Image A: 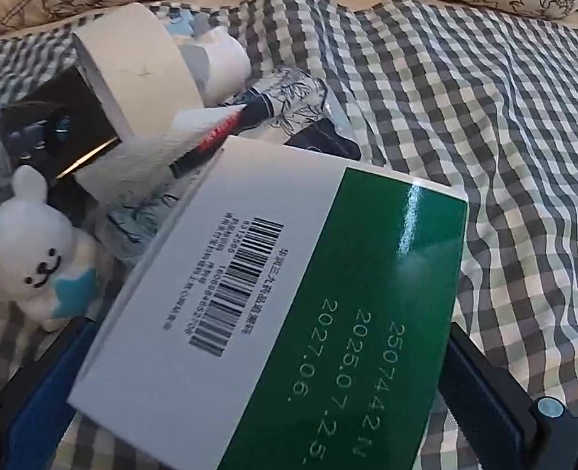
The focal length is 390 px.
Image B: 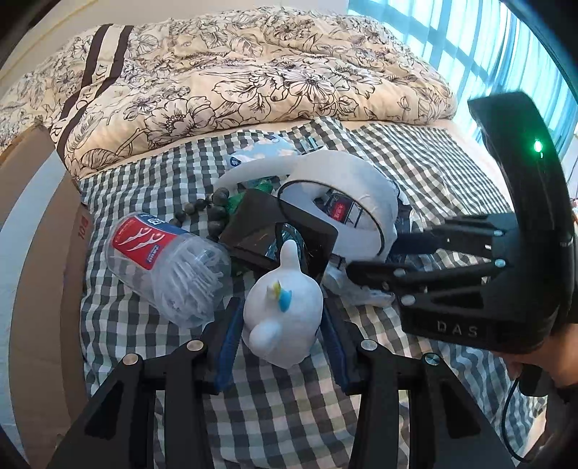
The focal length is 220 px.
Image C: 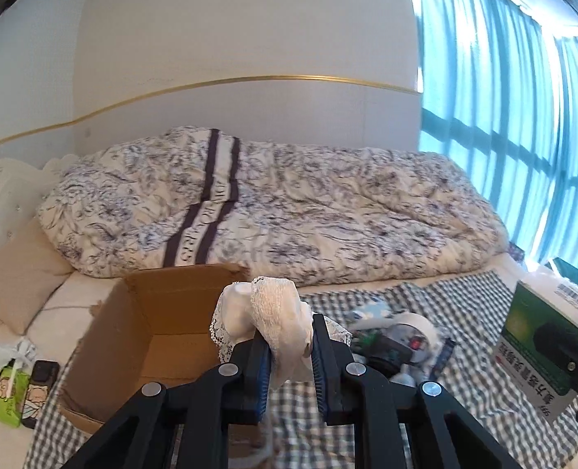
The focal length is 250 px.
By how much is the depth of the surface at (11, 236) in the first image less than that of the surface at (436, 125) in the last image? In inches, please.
43.6 in
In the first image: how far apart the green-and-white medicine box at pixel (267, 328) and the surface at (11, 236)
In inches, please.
4.3 in
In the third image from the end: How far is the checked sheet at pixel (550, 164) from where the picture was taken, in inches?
8.3 in
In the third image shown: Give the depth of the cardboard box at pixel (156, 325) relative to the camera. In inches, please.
16.0 in
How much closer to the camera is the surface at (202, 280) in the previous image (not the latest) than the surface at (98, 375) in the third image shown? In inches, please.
3.5 in
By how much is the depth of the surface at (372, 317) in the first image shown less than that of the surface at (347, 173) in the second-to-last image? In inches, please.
1.3 in
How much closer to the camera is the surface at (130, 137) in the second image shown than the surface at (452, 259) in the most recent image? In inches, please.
11.6 in
